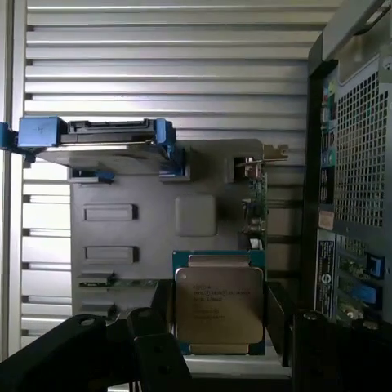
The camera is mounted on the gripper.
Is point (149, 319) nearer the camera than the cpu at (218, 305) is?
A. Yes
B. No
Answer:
A
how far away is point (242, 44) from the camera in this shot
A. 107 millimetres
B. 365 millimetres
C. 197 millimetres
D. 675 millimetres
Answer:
B
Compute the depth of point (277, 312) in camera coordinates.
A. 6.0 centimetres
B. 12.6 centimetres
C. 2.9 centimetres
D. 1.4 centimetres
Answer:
B
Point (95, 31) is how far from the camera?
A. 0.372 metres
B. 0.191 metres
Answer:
A
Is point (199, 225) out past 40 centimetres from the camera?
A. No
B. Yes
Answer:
A
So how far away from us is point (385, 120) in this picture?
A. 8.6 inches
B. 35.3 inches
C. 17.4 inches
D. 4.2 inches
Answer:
A
